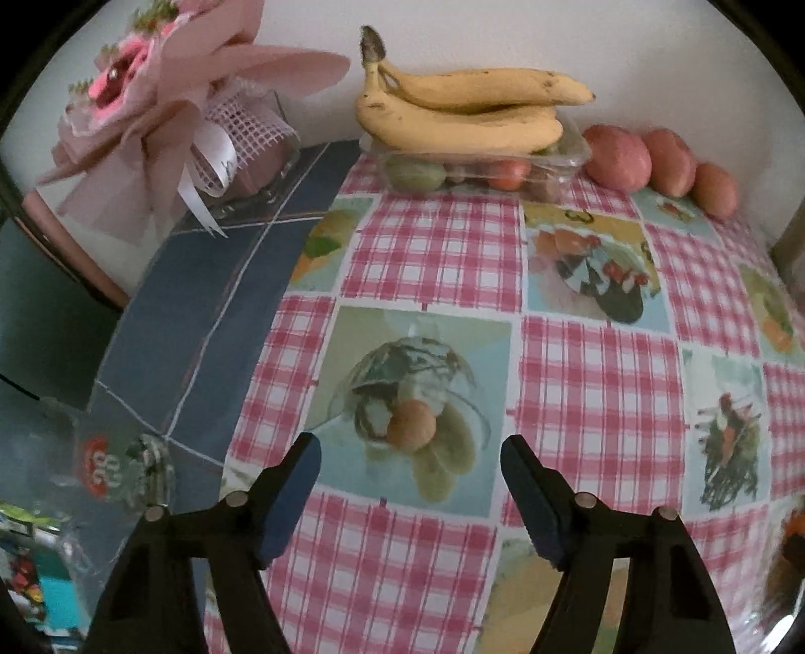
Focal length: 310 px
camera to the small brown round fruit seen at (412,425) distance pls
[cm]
15.0 centimeters
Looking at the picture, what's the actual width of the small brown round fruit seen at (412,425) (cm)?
2.3 centimeters
